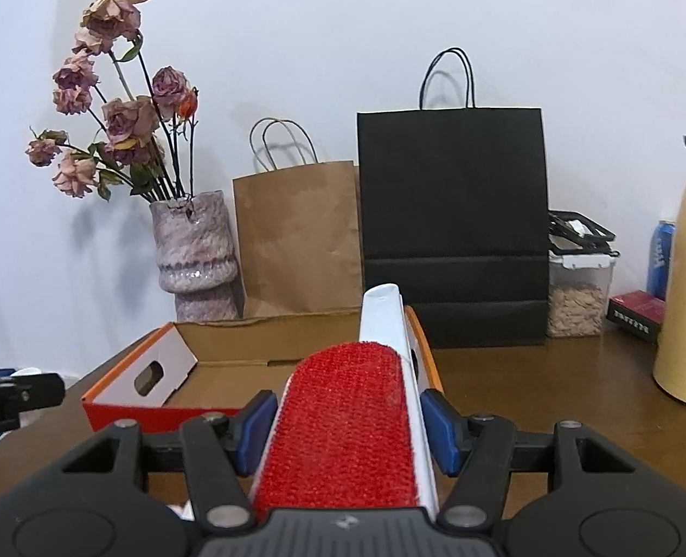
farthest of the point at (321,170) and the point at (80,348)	point at (80,348)
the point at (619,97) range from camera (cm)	51.0
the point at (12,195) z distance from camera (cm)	77.8
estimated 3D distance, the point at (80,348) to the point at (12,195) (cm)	45.4
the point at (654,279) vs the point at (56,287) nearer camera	point at (654,279)
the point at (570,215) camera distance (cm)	54.5
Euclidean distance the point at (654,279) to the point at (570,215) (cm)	21.5
